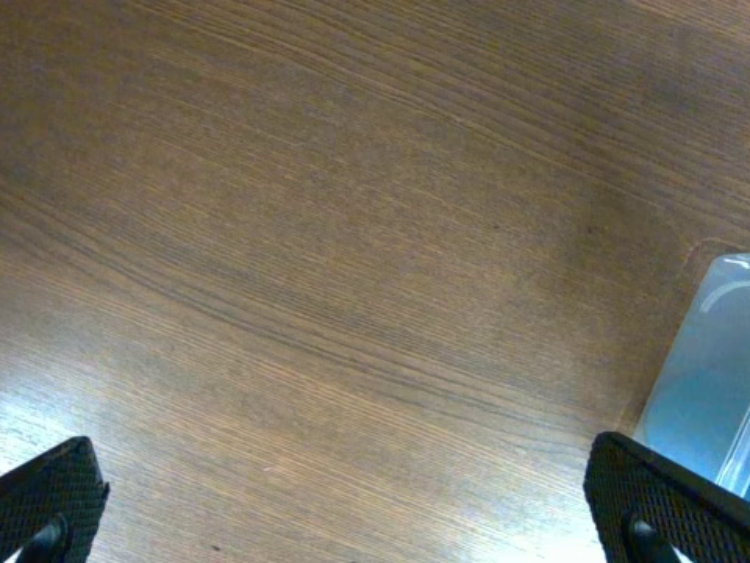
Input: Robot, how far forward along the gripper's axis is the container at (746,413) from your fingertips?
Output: approx. 93 millimeters
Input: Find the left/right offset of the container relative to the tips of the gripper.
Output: 166 millimeters to the right
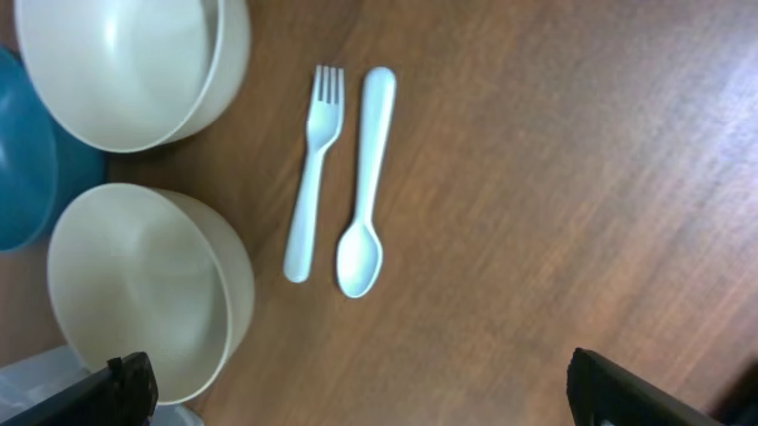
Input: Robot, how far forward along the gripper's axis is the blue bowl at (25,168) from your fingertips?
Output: approx. 303 millimeters
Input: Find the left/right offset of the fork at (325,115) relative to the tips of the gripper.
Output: 20 millimeters to the left
